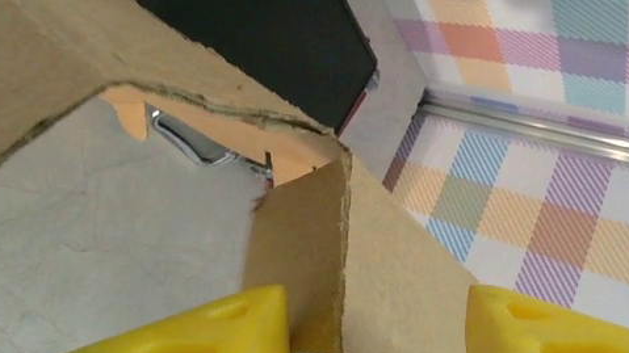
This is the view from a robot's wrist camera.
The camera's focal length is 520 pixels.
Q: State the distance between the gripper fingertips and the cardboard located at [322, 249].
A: 15 millimeters
